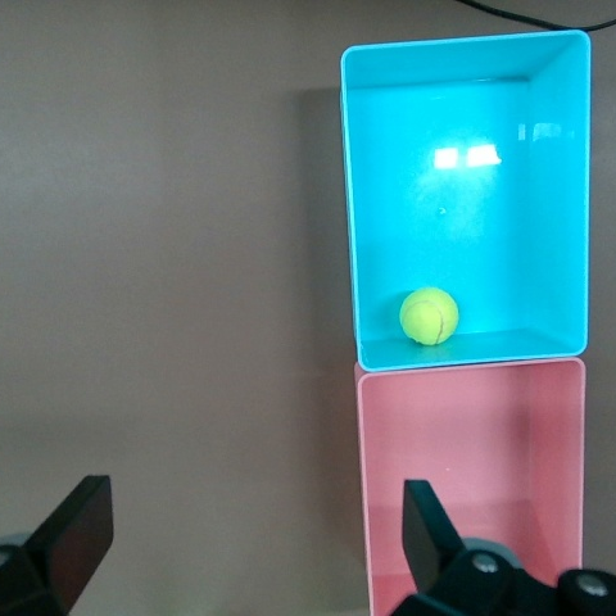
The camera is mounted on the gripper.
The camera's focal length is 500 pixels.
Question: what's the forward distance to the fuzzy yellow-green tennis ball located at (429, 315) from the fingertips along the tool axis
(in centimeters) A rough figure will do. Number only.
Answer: 39

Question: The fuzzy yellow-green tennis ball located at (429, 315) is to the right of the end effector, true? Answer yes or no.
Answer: yes

